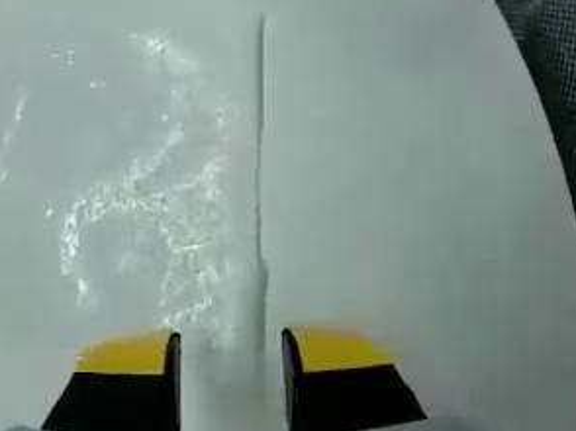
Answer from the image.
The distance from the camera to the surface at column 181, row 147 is 18 centimeters.
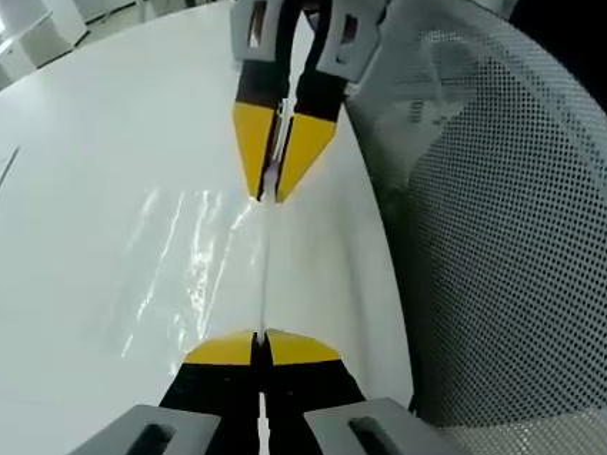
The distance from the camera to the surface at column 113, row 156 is 32 centimeters.
